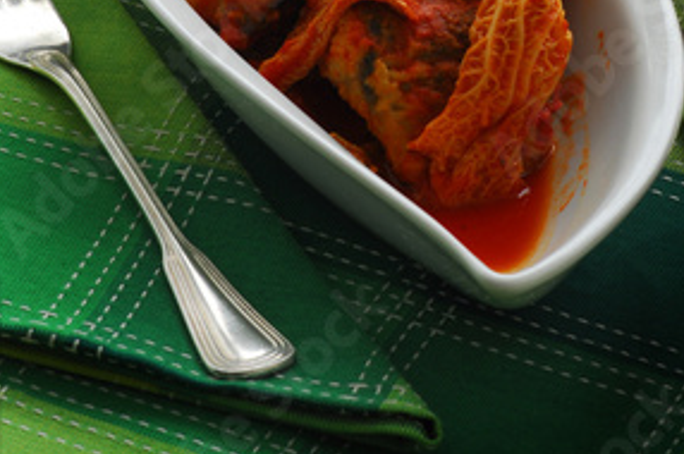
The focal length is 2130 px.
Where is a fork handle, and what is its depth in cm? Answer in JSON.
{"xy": [180, 256], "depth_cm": 52.5}
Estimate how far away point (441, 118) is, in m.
0.510
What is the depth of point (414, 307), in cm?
52.7
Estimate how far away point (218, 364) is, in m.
0.501
